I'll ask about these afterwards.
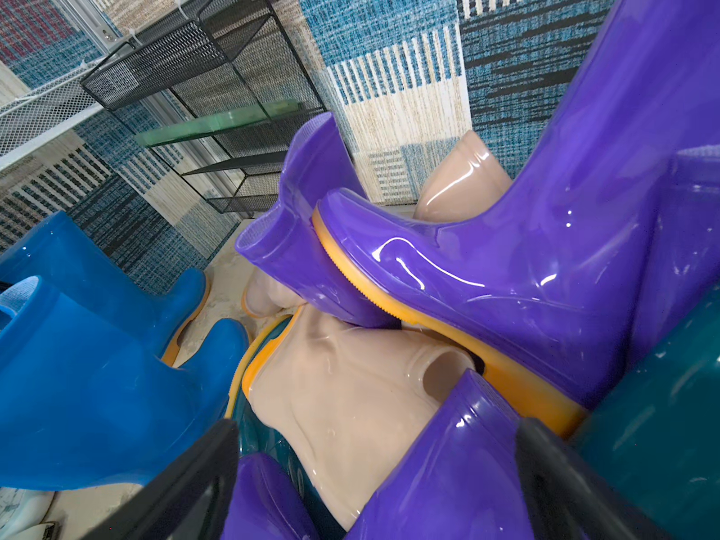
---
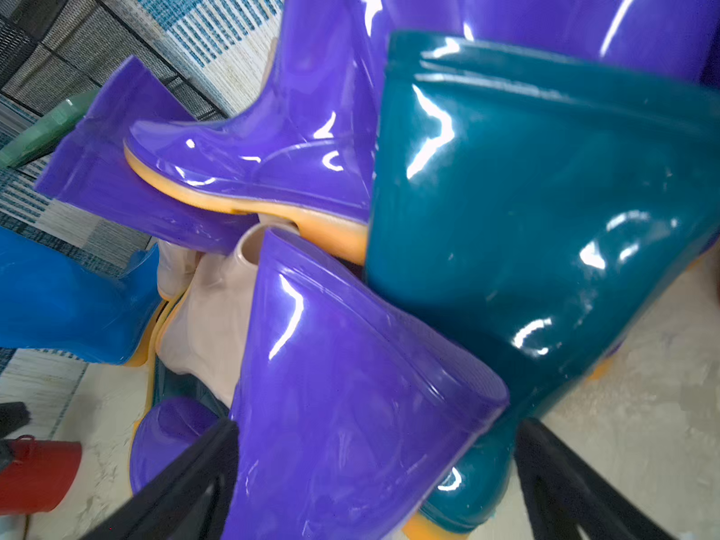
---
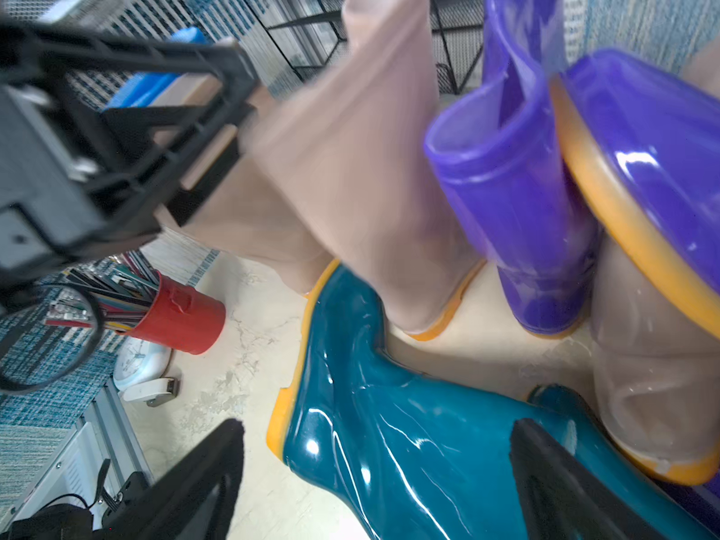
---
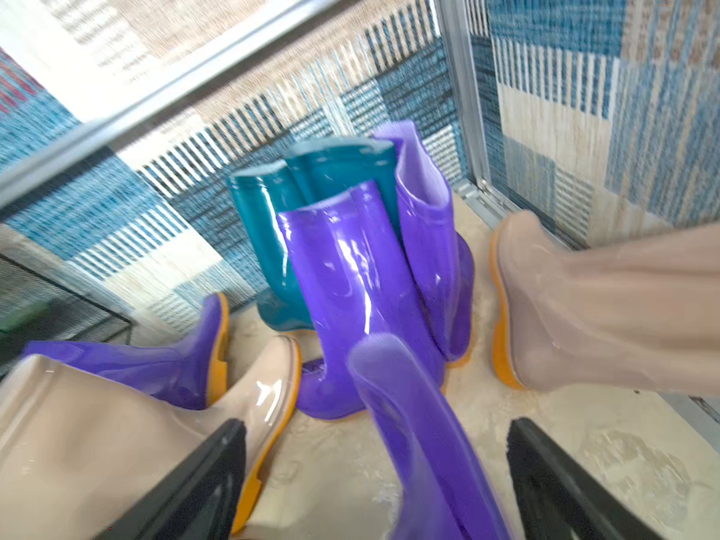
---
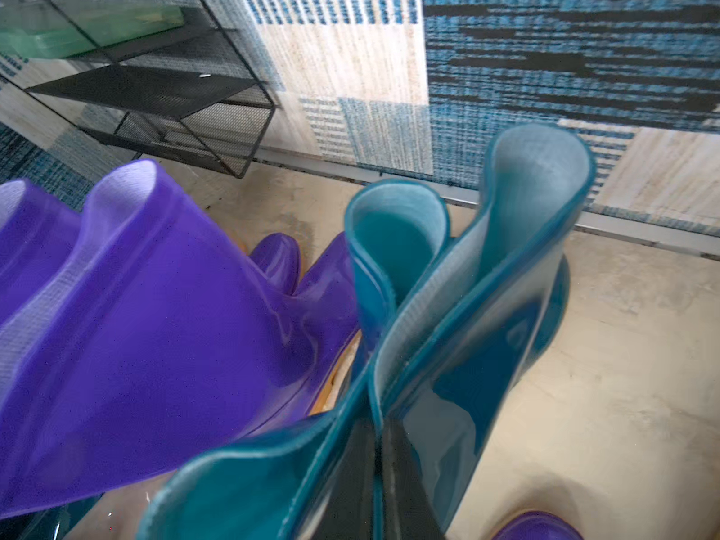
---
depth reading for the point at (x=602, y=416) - 281 mm
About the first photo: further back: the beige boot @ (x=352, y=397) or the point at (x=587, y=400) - The beige boot @ (x=352, y=397)
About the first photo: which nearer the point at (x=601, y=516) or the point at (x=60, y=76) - The point at (x=601, y=516)
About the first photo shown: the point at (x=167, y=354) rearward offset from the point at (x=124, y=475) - 249 mm
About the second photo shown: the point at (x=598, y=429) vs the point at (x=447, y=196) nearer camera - The point at (x=447, y=196)
